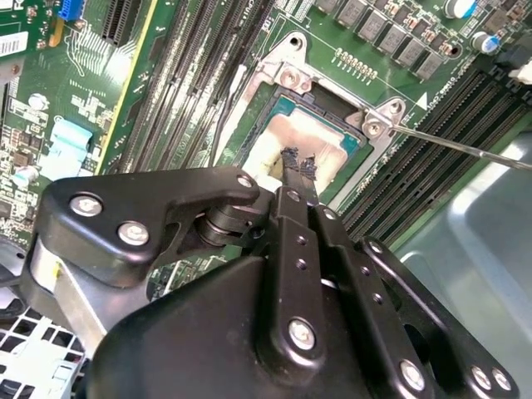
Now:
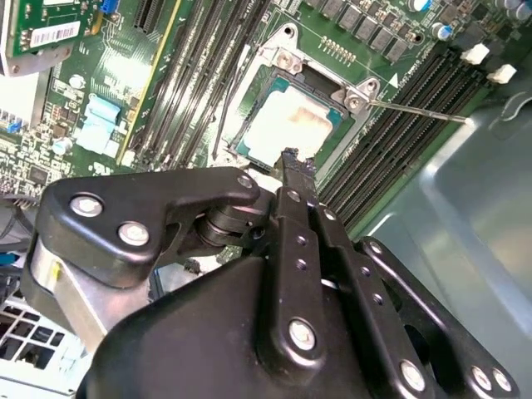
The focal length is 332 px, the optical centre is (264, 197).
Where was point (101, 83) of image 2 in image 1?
[68, 103]
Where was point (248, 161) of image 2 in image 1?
hidden
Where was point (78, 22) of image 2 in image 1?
[25, 33]
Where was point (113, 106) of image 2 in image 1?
[84, 131]
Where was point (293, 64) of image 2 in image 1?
[301, 82]
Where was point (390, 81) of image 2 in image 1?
[418, 102]
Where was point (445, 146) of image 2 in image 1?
[480, 177]
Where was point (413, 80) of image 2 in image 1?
[447, 101]
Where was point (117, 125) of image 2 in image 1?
[90, 152]
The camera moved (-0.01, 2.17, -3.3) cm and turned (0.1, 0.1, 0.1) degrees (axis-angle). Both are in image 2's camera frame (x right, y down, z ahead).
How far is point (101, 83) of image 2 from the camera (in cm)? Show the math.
Same point in image 1: (68, 103)
Lens distortion: small
Without the rotation = (68, 103) rotated by (-0.1, -0.1, -0.1) degrees = (67, 104)
Parallax in x = 67 - 101 = -34 px
Pixels from centre = 67 - 264 = -197 px
Depth = (focal length · move right - pixels from centre · move ahead) / parallax = (332 · (-0.01) - (-197) · (-3.3)) / (-34) = (-3.32 - 650.1) / (-34) = -653.42 / (-34) = 19.2 cm
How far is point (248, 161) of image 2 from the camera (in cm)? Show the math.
Same point in image 1: hidden, so can't triangulate
Estimated depth ≈ 21.3 cm
